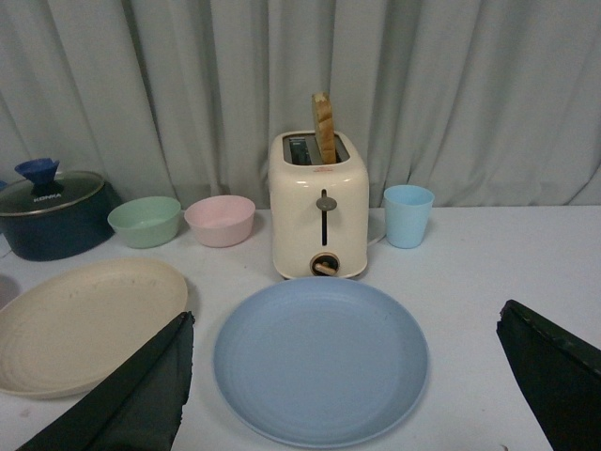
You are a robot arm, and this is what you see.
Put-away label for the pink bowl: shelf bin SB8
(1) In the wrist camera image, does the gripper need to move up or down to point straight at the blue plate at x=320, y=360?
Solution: down
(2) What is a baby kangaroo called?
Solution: A joey
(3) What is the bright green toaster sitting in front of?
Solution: The toaster is cream-coloured, not bright green, and it sits in front of a pale curtain.
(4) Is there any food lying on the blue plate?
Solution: No, the blue plate is empty.
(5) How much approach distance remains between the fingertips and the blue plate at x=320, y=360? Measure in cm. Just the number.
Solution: 20.5
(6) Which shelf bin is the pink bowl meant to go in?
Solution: Shelf bin SB8
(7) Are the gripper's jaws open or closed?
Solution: The gripper is open, with its two dark jaws wide apart.
